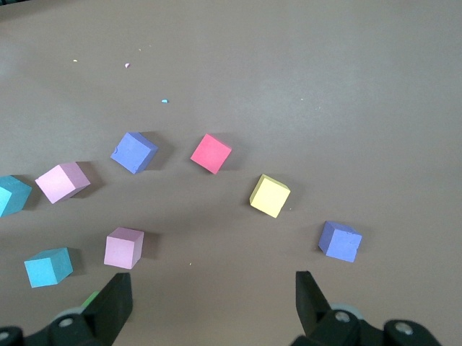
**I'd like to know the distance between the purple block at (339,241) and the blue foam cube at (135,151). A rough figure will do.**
approximately 45 cm

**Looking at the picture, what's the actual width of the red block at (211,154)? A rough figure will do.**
approximately 6 cm

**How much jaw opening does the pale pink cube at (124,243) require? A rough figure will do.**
approximately 7 cm

